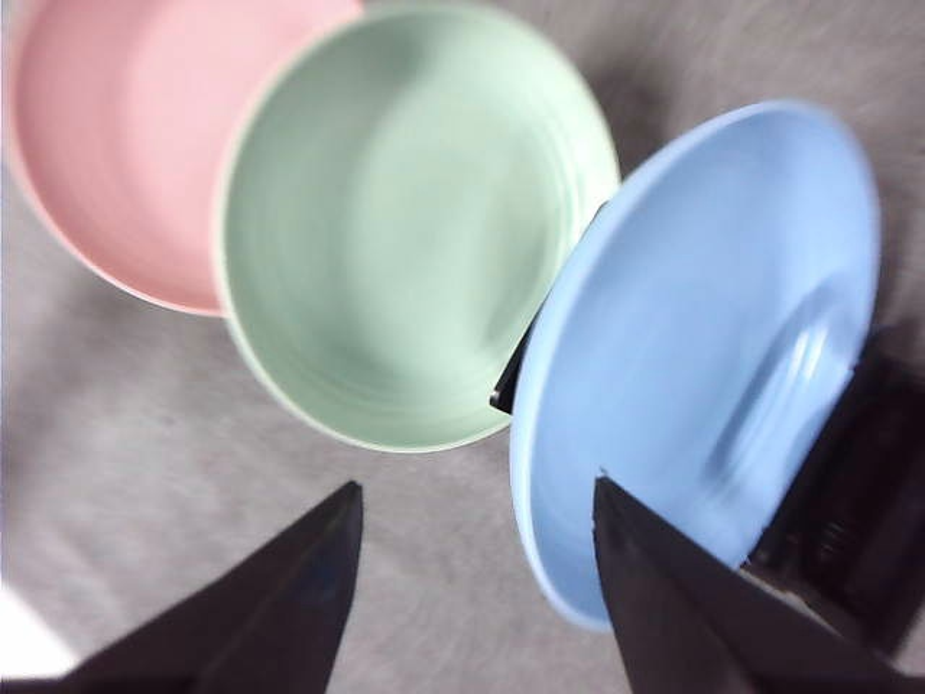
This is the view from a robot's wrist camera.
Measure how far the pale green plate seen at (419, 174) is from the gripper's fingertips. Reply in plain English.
From the fingertips, the distance to the pale green plate seen at (419, 174) comes to 20.9 centimetres.
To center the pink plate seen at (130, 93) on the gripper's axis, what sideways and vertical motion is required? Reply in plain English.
Aligning the claw with the pink plate seen at (130, 93) in the gripper frame takes 17.8 centimetres to the left and 7.1 centimetres up.
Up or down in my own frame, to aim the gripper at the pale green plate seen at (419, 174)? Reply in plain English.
To aim directly at the pale green plate seen at (419, 174), the end effector must shift, in its own frame, up.
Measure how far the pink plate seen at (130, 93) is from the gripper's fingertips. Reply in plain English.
From the fingertips, the distance to the pink plate seen at (130, 93) comes to 32.3 centimetres.
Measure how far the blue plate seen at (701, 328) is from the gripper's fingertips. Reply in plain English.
From the fingertips, the distance to the blue plate seen at (701, 328) comes to 16.6 centimetres.
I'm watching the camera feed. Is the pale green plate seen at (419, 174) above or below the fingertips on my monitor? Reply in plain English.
In the picture, the pale green plate seen at (419, 174) is above the fingertips.
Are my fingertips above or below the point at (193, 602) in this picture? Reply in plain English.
In the picture, the fingertips are above the point at (193, 602).
